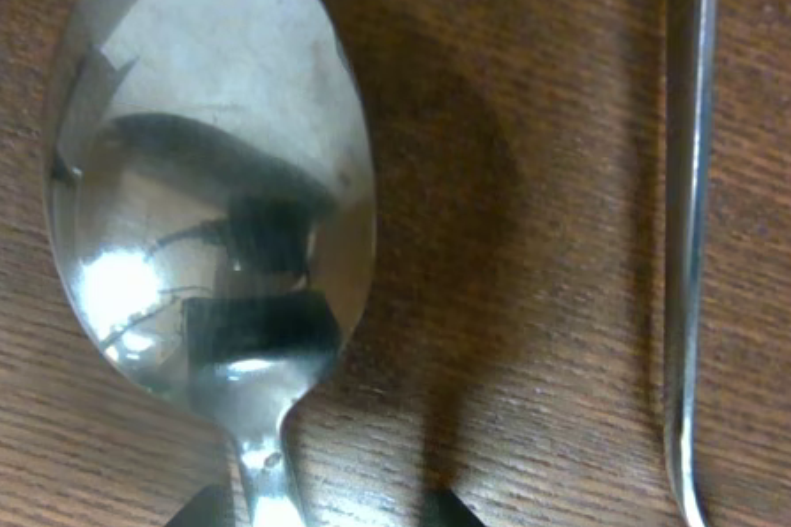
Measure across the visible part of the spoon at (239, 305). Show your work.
Actual size ≈ 3.8 cm
Edge pixels: (73, 305), (363, 305)
Size in pixels = 363 - 73 = 290 px
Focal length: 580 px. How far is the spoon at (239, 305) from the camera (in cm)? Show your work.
Distance from the camera = focal length × actual size / size in pixels = 580 × 3.8 / 290 = 7.6 cm
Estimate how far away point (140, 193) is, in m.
0.07
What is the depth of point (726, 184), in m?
0.09
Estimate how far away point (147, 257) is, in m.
0.07
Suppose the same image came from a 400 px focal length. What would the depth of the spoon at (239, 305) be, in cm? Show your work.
Distance from the camera = focal length × actual size / size in pixels = 400 × 3.8 / 290 = 5.2 cm
